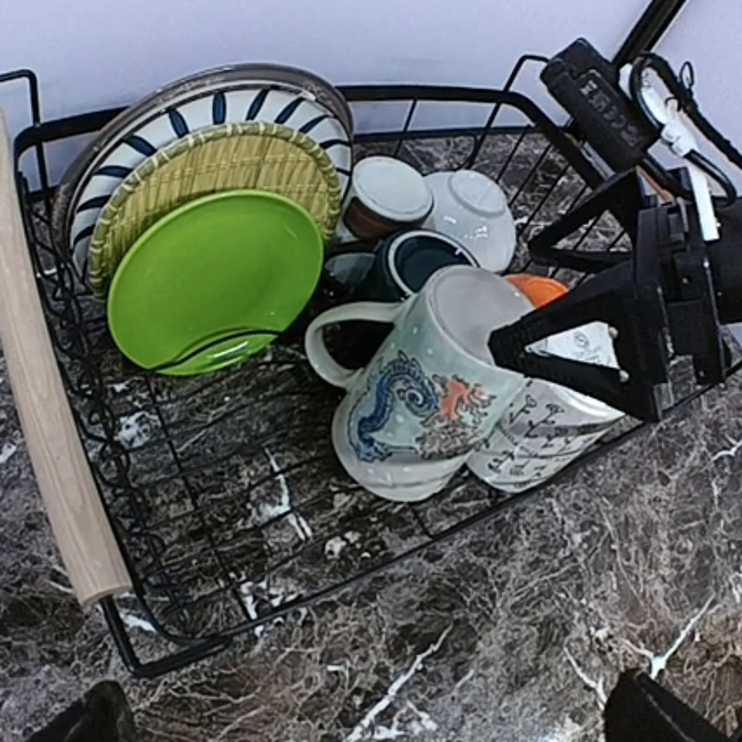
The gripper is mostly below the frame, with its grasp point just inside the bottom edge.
Input: Find the left/right offset of the yellow woven plate at pixel <255, 154> relative to the tips of the gripper.
Output: left: 6.7 cm
Input: The lime-green plate at pixel <220, 276> on the left side of the tool? (Y/N)
Output: Y
Input: Which direction, left or right, aligns the end effector with the wooden rod handle at pixel <77, 514>?
Output: left
Input: How far forward is the patterned mug at pixel <432, 396>, measured from the fingertips along where the gripper points?
Output: about 22.4 cm
Input: How far does the camera sit from the wooden rod handle at pixel <77, 514>?
Output: about 16.5 cm
Input: If I wanted my jaws lined up with the patterned mug at pixel <432, 396>, how far would I slide sideways?
Output: right: 3.5 cm
Input: Would moving the gripper 40 cm in its pointing direction leave it still before the yellow woven plate at pixel <255, 154>? (Y/N)
Output: N
Input: In gripper-forward terms, how far away is the lime-green plate at pixel <220, 276> from the tips?
Output: about 31.8 cm
